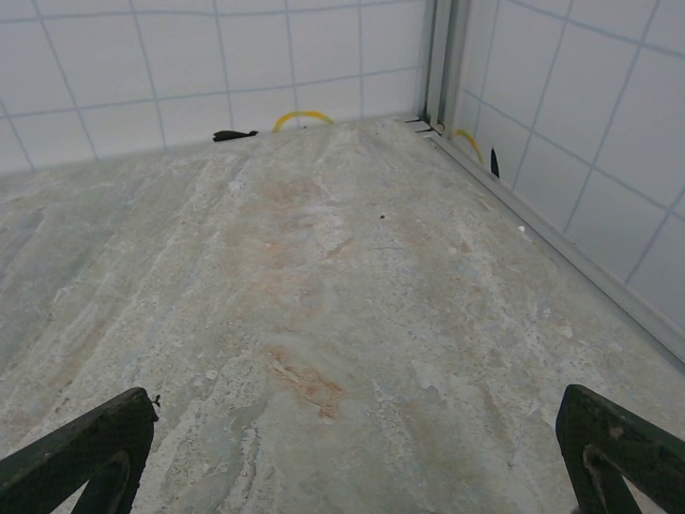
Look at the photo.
From the viewpoint of this photo, point (172, 408) is 202 mm away.
In terms of distance to the camera, between point (95, 118) and the tiled wall located at (557, 129) the larger belongs to point (95, 118).
Checking point (548, 82) against point (665, 213), the farther from the camera turns out to be point (548, 82).
Looking through the camera, point (533, 303) is about 250 mm away.
